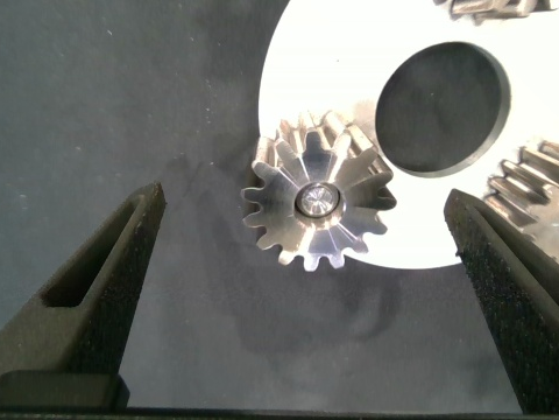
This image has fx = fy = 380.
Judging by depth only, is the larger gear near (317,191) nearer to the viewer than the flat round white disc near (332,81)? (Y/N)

Y

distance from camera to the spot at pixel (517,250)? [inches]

It's 3.8in away.

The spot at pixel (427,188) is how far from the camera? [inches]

I'd say 6.3in.

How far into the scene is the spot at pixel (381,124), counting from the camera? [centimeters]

Maybe 15.3cm.

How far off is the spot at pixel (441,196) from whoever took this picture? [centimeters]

It's about 16.1cm away.

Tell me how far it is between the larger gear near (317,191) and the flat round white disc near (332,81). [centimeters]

Approximately 5.1cm.

